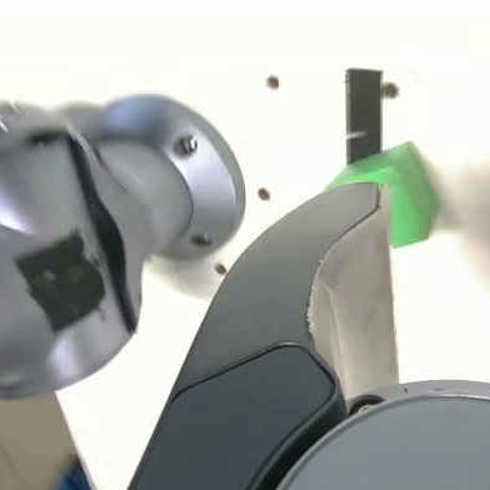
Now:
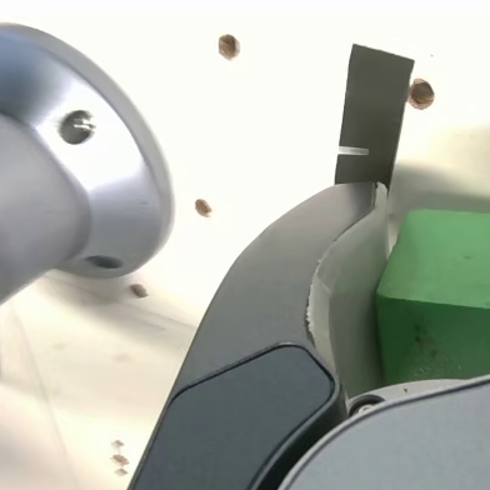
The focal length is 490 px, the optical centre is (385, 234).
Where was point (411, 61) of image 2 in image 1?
[381, 72]
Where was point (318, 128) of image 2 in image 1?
[332, 124]
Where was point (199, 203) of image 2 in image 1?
[261, 190]
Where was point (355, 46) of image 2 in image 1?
[348, 70]
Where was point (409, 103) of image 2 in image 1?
[384, 97]
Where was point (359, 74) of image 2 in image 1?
[352, 86]
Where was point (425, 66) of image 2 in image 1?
[391, 72]
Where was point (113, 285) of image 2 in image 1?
[205, 269]
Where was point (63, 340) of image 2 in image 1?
[168, 325]
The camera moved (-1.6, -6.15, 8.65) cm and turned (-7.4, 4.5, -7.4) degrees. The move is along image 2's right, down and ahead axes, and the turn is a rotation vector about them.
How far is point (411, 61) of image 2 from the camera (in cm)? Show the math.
Same point in image 1: (381, 72)
Lens distortion: small
Corrected for the turn = (381, 72) rotated by (7.4, -4.5, 7.4) degrees = (368, -4)
Parallax in y = -4 - 61 = -65 px
Pixels from centre = -4 - 234 = -238 px
Depth = (focal length * move down - pixels from centre * move ahead) / parallax = (490 * (-6.15) - (-238) * 8.65) / (-65) = (-3013.5 - (-2058.7)) / (-65) = -954.8 / (-65) = 14.7 cm
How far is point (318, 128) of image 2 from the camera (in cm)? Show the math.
Same point in image 1: (332, 124)
Lens distortion: small
Corrected for the turn = (332, 124) rotated by (7.4, -4.5, 7.4) degrees = (309, 45)
Parallax in y = 45 - 128 = -83 px
Pixels from centre = 45 - 234 = -189 px
Depth = (focal length * move down - pixels from centre * move ahead) / parallax = (490 * (-6.15) - (-189) * 8.65) / (-83) = (-3013.5 - (-1634.85)) / (-83) = -1378.65 / (-83) = 16.6 cm
